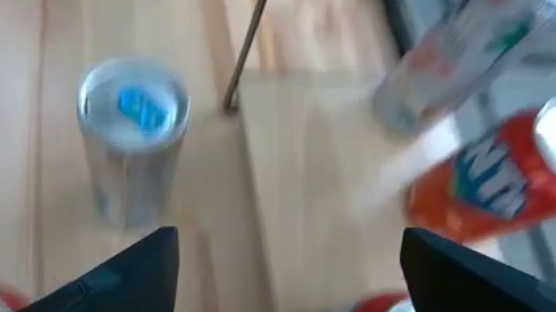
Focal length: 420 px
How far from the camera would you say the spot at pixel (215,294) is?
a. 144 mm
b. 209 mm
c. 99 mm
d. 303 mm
d.
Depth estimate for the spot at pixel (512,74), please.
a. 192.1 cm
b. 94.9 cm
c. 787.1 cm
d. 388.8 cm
a.
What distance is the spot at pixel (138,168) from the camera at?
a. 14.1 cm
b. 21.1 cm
b.
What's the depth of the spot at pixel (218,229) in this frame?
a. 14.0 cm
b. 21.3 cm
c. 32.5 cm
c.
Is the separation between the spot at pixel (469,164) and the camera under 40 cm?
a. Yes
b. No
a.
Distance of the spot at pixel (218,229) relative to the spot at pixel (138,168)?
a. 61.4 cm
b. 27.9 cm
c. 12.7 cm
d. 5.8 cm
c.
